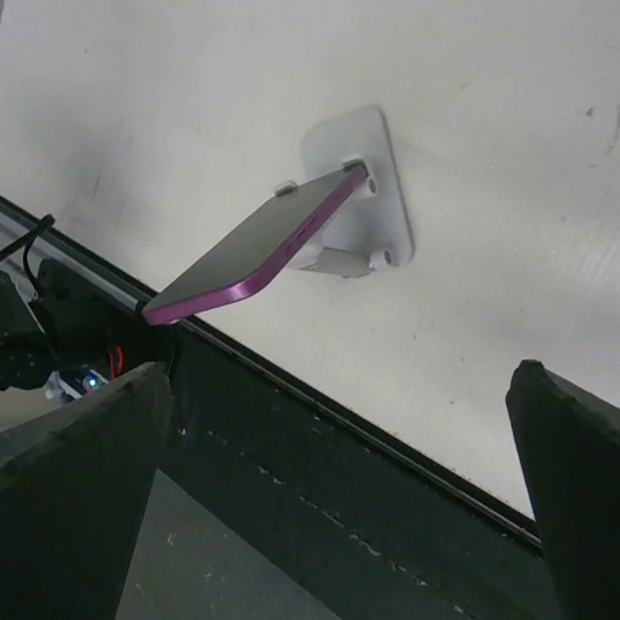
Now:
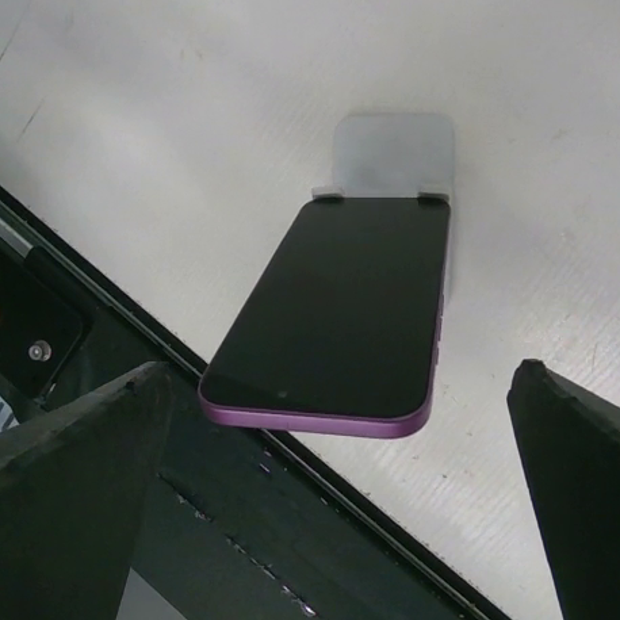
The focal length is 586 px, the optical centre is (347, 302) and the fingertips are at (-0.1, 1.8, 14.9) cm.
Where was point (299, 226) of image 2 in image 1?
[254, 214]
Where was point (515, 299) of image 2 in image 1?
[466, 233]
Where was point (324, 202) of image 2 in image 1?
[282, 194]
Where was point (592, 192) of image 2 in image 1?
[502, 123]
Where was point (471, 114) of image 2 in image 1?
[393, 97]
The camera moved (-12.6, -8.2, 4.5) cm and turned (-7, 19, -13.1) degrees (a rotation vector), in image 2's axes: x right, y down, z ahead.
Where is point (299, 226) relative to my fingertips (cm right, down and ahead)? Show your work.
Match in image 1: (254, 214)
Lens distortion: small
With the camera's turn undone = (254, 214) rotated by (7, -19, 13.1) degrees = (67, 78)
Parallax in x = 67 − 299 = -232 px
Pixels from centre = 67 − 347 = -280 px
Depth = (focal length × move right − pixels from centre × move ahead) / parallax = (586 × (-12.6) − (-280) × 4.5) / (-232) = (-7383.6 − (-1260)) / (-232) = -6123.6 / (-232) = 26.4 cm
Right of the camera = (x − centre x) × depth / focal length = (299 − 347) × 26.4 / 586 = -2.2 cm
Down from the camera = (y − centre y) × depth / focal length = (226 − 302) × 26.4 / 586 = -3.4 cm
From the fingertips = (right, down, depth) − fingertips = (-2.2, -3.4, 26.4) − (-0.1, 1.8, 14.9) = (-2.1, -5.2, 11.5) cm
Between the fingers? no
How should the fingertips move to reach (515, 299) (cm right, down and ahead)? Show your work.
Match in image 1: (466, 233)
Lens distortion: small
With the camera's turn undone = (466, 233) rotated by (7, -19, 13.1) degrees = (292, 168)
Parallax in x = 292 − 515 = -223 px
Pixels from centre = 292 − 347 = -55 px
Depth = (focal length × move right − pixels from centre × move ahead) / parallax = (586 × (-12.6) − (-55) × 4.5) / (-223) = (-7383.6 − (-247.5)) / (-223) = -7136.1 / (-223) = 32.0 cm
Right of the camera = (x − centre x) × depth / focal length = (515 − 347) × 32.0 / 586 = 9.2 cm
Down from the camera = (y − centre y) × depth / focal length = (299 − 302) × 32.0 / 586 = -0.2 cm
From the fingertips = (right, down, depth) − fingertips = (9.2, -0.2, 32.0) − (-0.1, 1.8, 14.9) = (9.3, -2.0, 17.1) cm
Between the fingers? no
